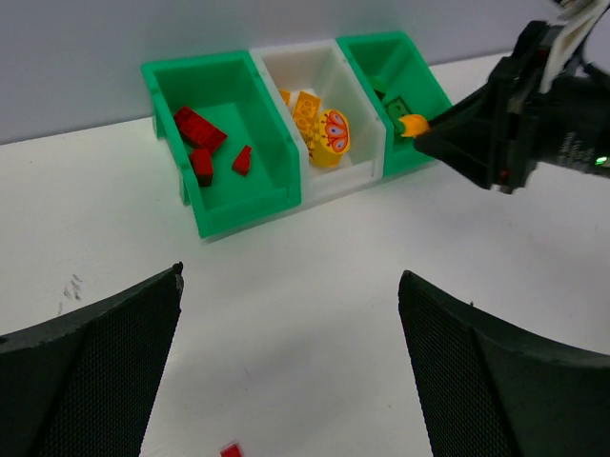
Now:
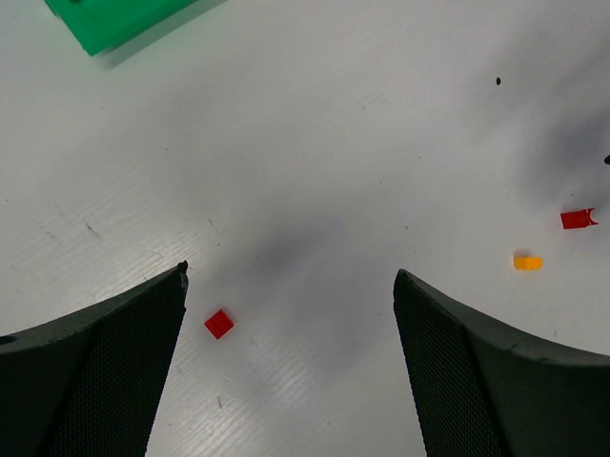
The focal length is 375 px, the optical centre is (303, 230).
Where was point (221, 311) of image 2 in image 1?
[235, 446]
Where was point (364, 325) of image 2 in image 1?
out of view
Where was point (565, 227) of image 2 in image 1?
hidden
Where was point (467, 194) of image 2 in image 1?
hidden
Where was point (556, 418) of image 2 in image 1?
on the gripper
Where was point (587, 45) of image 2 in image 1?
[537, 291]
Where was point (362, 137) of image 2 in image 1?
[368, 328]
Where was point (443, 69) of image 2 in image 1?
hidden
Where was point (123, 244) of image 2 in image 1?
[178, 373]
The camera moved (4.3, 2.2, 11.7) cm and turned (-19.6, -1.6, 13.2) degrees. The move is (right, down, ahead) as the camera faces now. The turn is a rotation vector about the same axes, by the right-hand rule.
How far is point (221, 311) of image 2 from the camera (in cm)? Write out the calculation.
In image 1: (235, 446)
Lens distortion: small
Without the rotation = (235, 446) rotated by (19.6, 1.6, -13.2) degrees = (284, 306)
Parallax in x = 284 - 221 = 63 px
Pixels from centre = 284 - 303 = -19 px
Depth = (focal length * move right - pixels from centre * move ahead) / parallax = (375 * 4.3 - (-19) * 11.7) / 63 = (1612.5 - (-222.3)) / 63 = 1834.8 / 63 = 29.1 cm
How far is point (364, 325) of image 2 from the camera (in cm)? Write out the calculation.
In image 1: out of view, so can't triangulate
Estimated depth ~ 30.8 cm
